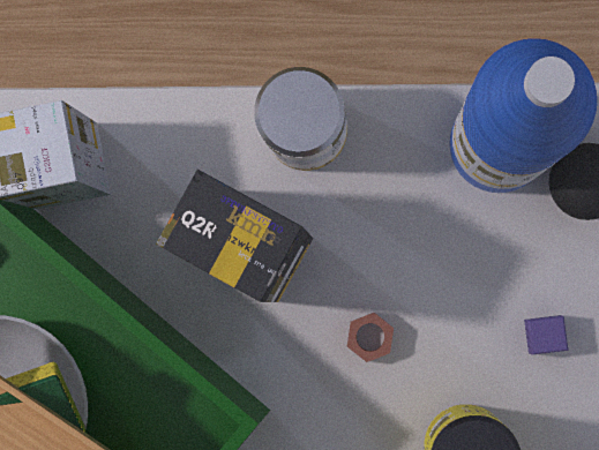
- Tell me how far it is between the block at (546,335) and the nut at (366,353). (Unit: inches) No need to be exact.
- 6 inches.
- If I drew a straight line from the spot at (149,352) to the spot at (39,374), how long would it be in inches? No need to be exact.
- 5 inches.
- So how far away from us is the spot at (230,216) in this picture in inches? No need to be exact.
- 36 inches.
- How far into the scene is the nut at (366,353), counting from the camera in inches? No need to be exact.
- 41 inches.
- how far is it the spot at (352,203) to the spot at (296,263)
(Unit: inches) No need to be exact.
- 3 inches.
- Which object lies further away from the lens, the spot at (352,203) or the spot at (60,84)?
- The spot at (60,84).
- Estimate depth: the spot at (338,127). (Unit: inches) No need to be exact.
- 38 inches.
